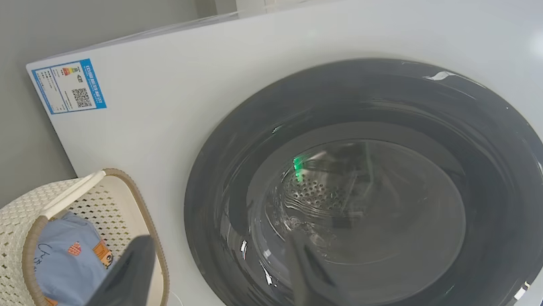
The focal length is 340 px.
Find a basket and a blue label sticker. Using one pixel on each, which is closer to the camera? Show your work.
Basket: at (7, 286), depth ≈ 36.8 cm
Blue label sticker: at (66, 81), depth ≈ 45.6 cm
Comparison: 36.8 < 45.6
Closer to the camera: basket
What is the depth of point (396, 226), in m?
0.50
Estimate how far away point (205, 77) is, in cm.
40.7
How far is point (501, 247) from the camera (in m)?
0.42
